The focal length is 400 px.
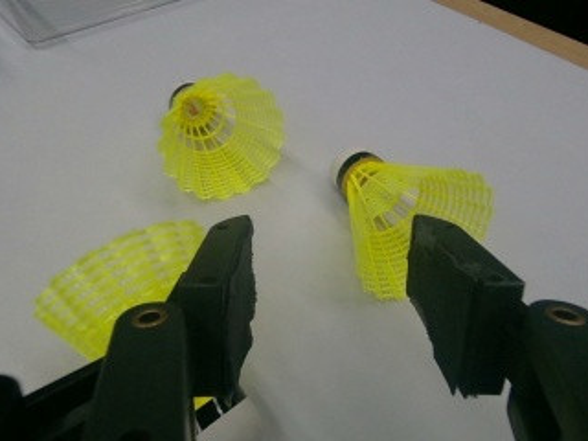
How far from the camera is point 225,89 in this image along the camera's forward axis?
0.209m

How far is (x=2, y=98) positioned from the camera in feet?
0.848

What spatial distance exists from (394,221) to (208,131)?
11.9 centimetres

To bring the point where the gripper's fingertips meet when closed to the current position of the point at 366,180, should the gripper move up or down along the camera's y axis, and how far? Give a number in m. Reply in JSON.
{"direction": "up", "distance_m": 0.025}

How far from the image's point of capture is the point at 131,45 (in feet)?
1.013

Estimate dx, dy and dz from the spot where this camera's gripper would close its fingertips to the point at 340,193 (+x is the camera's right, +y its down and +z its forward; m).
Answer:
(0.016, -0.021, 0.110)

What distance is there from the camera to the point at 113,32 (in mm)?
319

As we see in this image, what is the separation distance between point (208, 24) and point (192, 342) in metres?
0.328

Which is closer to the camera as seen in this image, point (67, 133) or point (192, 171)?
point (192, 171)

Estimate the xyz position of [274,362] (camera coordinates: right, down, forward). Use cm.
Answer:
(-0.8, 5.8, 16.1)

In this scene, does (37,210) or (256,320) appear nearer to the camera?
(256,320)

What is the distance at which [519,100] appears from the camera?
292 millimetres

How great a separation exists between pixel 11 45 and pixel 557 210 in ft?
1.279

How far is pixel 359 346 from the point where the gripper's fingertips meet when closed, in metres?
0.075

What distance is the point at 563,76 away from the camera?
1.039 ft

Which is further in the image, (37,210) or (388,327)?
(37,210)

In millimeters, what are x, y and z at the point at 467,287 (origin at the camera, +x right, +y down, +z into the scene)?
(31, 12, 72)

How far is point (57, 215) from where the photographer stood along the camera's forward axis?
0.201 m

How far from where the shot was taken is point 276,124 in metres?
0.211

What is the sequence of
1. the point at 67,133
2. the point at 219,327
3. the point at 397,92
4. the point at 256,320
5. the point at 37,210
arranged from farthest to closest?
the point at 397,92 > the point at 67,133 > the point at 37,210 > the point at 256,320 > the point at 219,327

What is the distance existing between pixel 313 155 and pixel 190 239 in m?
0.124

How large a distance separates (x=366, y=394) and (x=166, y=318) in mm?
115

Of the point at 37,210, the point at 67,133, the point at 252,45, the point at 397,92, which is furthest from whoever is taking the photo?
the point at 252,45

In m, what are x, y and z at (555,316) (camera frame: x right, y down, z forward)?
(0.043, 0.016, 0.065)

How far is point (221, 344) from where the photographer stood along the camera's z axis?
2.82 inches

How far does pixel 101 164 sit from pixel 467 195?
19.2 cm

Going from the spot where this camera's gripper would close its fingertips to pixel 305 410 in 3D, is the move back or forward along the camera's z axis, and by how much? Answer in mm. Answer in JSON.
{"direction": "forward", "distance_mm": 39}
